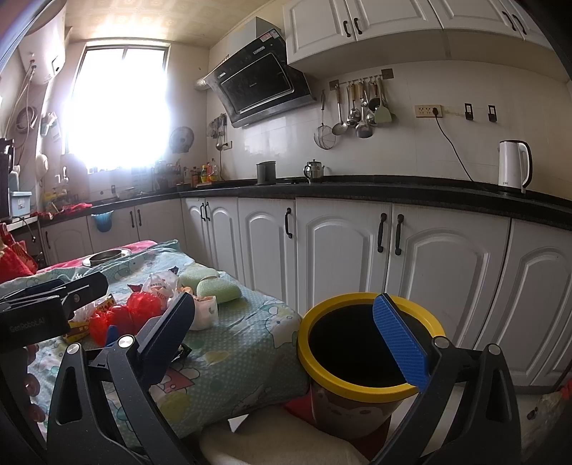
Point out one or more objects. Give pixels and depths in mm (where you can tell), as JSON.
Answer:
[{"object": "cream seat", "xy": [272, 440]}, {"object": "white kettle", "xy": [515, 165]}, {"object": "yellow-rimmed bin", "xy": [368, 358], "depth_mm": 446}]

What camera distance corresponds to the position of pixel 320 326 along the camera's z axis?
40.6cm

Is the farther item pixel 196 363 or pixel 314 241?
pixel 314 241

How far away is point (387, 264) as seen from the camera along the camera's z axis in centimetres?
66.3

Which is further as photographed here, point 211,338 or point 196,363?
point 211,338

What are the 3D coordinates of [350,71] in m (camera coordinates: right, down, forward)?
(0.418, -1.031, 1.056)

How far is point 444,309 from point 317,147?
3.983 feet

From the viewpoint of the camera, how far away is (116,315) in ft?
0.742

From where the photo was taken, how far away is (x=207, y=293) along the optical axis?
1.149ft

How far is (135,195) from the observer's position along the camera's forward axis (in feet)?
5.652

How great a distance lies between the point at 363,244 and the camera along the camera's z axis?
2.342ft

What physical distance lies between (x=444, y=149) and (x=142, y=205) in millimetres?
2040

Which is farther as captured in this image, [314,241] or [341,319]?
[314,241]

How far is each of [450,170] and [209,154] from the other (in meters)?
2.312

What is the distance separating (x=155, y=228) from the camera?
5.094 feet

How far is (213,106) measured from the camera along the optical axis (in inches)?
83.53

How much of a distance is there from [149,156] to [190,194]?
35.94 inches

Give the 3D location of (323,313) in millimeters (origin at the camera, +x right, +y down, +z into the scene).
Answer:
(77, 157, 415)
